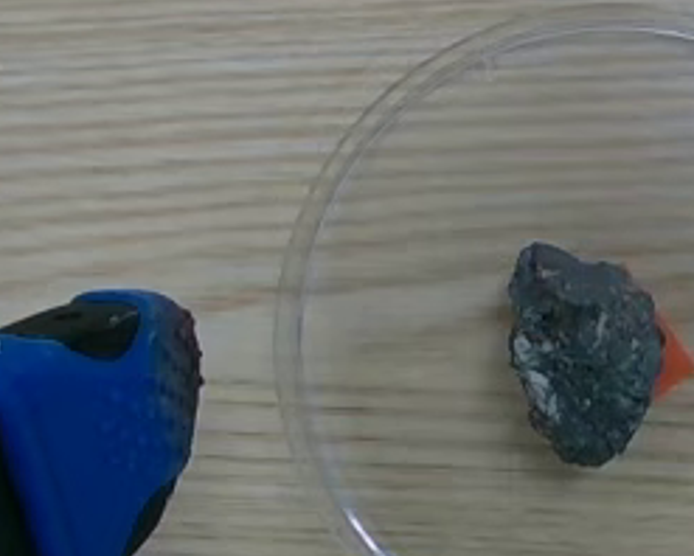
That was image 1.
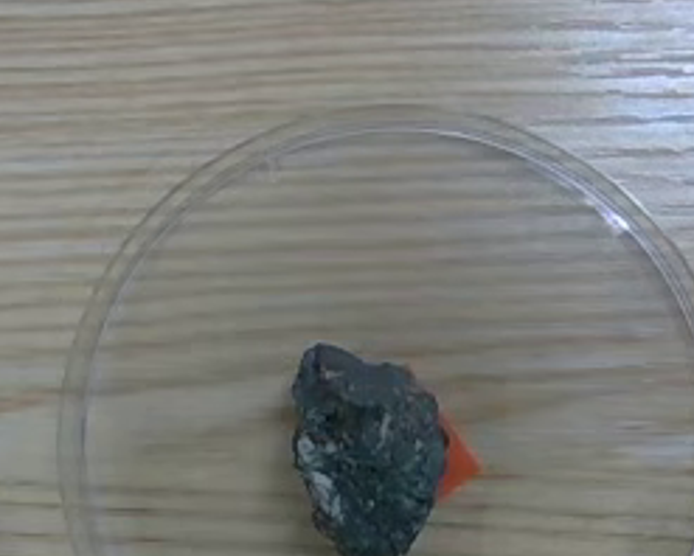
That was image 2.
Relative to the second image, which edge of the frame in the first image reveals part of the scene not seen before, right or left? left
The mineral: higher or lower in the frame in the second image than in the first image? lower
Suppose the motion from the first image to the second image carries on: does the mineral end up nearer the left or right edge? left
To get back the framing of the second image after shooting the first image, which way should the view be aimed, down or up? up
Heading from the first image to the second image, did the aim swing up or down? up
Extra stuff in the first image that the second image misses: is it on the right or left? left
